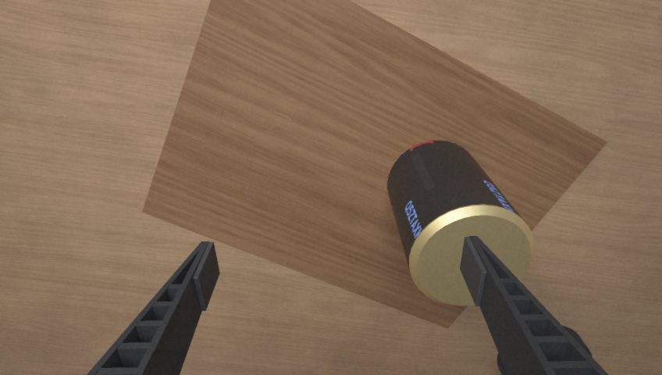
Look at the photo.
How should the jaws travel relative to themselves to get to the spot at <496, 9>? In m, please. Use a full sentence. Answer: The displacement from the fingertips to the spot at <496, 9> in the end-effector frame is 0.109 meters to the right, 0.063 meters up and 0.189 meters forward.
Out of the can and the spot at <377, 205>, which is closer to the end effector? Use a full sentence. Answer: Out of the can and the spot at <377, 205>, the TCP is closer to the can.
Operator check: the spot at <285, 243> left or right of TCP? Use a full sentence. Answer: The spot at <285, 243> lies to the gripper's left.
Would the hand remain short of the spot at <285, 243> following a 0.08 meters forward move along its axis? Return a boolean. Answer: True
